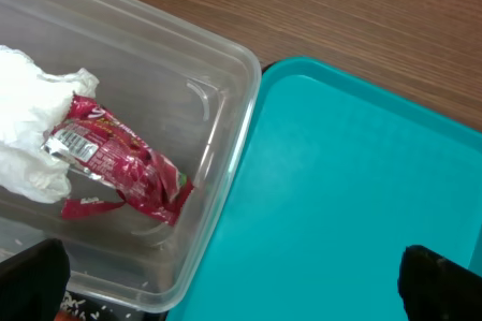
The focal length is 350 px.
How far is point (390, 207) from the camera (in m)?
0.359
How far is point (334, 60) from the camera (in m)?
0.358
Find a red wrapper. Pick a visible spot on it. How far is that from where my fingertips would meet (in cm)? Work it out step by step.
Where the fingertips would meet: pixel (231, 258), depth ≈ 9.5 cm
Red wrapper: pixel (91, 140), depth ≈ 25.1 cm
Ahead = object depth - fingertip depth = 25.1 - 9.5 = 15.6 cm
Right of the fingertips ≈ -10.2 cm
Down from the fingertips ≈ -3.0 cm
Straight-line distance = sqrt(ahead^2 + right^2 + down^2) = sqrt(15.6^2 + (-10.2)^2 + (-3.0)^2) = 18.9 cm
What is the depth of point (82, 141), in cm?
24.9
